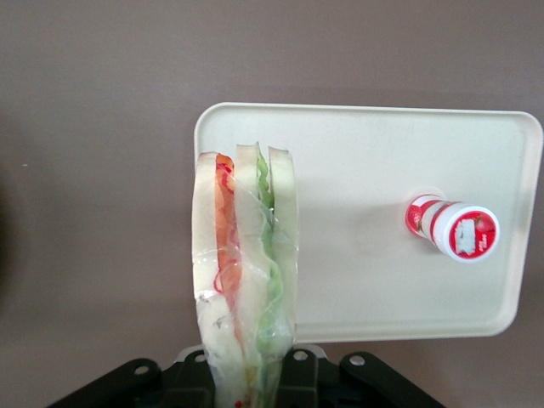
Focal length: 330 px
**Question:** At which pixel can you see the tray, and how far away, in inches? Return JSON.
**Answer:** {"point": [358, 327], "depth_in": 16}

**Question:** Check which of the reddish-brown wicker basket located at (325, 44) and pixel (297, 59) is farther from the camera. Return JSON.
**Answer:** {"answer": null}

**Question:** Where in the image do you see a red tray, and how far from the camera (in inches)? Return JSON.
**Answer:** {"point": null, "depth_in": null}

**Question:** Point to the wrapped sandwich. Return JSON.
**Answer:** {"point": [245, 280]}

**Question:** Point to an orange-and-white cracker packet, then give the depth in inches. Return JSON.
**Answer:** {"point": null, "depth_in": null}

